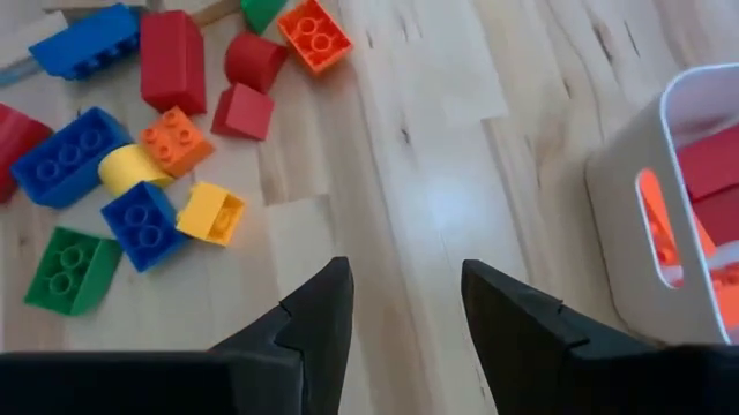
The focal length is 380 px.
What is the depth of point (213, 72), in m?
0.27
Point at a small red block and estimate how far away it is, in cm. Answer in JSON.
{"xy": [255, 55], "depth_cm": 24.9}
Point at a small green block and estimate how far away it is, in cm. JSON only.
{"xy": [81, 258], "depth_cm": 22.3}
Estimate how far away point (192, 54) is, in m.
0.25
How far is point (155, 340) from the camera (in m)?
0.23
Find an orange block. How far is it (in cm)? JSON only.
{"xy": [178, 148], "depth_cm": 23.8}
